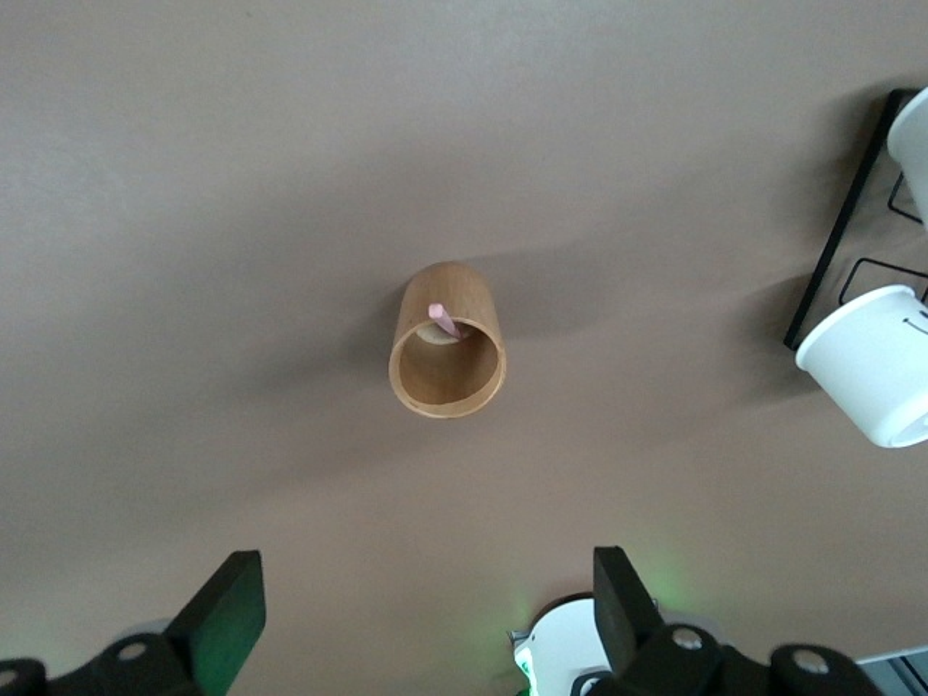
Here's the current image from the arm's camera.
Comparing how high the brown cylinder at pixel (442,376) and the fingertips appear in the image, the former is higher.
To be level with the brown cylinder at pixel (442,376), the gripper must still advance 29.6 cm.
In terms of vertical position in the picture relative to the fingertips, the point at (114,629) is further down.
